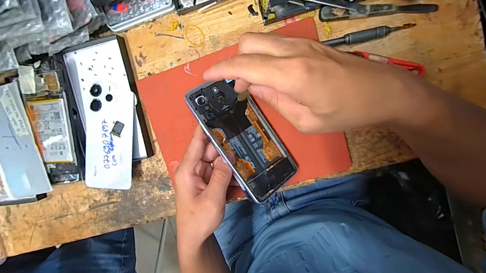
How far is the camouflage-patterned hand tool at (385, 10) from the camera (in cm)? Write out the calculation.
Opposite edges: (318, 13), (438, 9)
Physical span parallel to the image plane ≈ 14.3 cm
Apparent span = √((438 - 318)² + (13 - 9)²) = 120 px
Focal length ≈ 220 px
Distance from the camera = focal length · physical span / apparent span = 220 · 14.3 / 120 = 26.2 cm
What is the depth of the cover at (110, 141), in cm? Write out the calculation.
Opposite edges: (110, 81), (106, 188)
Physical span parallel to the image plane ≈ 15.8 cm
Apparent span = √((110 - 106)² + (188 - 81)²) = 107 px
Distance from the camera = focal length · physical span / apparent span = 220 · 15.8 / 107 = 32.5 cm
